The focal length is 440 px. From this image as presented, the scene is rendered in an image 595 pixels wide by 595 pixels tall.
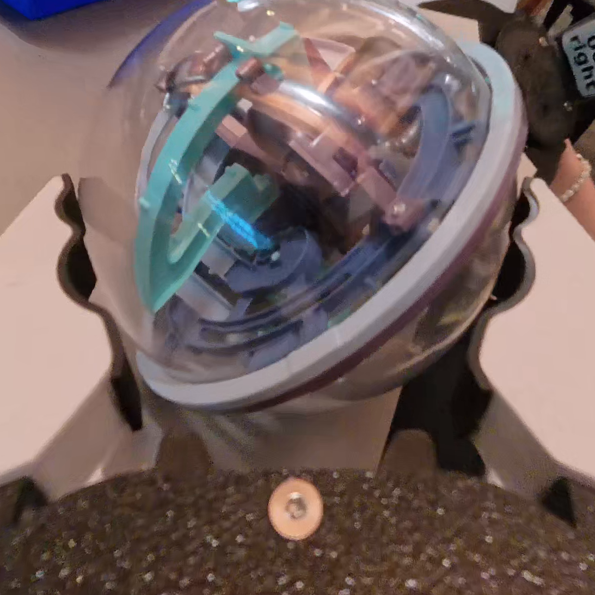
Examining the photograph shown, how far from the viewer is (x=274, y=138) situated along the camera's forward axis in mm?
105

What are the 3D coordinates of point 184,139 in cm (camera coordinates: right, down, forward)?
(-3.0, -4.2, 10.7)

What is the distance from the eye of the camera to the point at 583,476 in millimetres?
63

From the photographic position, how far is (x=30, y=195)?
21.2cm

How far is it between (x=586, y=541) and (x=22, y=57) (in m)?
0.33

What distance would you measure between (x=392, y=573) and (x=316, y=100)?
0.10 meters

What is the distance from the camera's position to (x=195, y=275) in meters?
0.11

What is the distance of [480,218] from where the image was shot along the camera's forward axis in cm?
9.9

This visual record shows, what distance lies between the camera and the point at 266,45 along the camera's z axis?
109mm

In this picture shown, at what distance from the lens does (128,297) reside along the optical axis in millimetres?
127

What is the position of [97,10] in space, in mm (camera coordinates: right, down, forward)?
(-150, -215, 288)

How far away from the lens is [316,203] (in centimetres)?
10.6

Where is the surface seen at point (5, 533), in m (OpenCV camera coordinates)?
(-0.034, 0.026, 0.058)

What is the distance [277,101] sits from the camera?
10.5 centimetres
